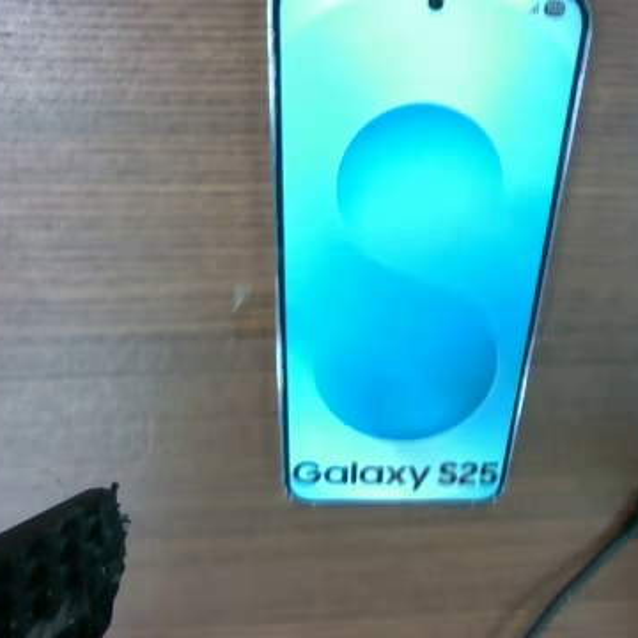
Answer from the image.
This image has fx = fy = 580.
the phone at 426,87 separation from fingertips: 3.7 inches
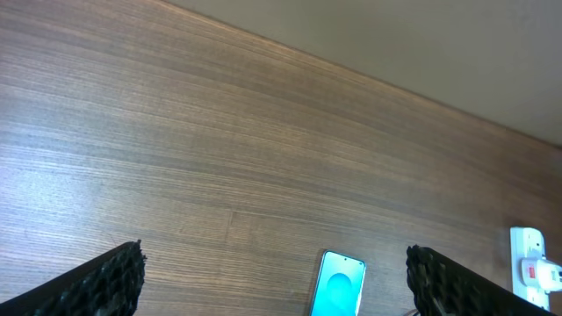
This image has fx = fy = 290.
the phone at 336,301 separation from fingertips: 14.1 inches
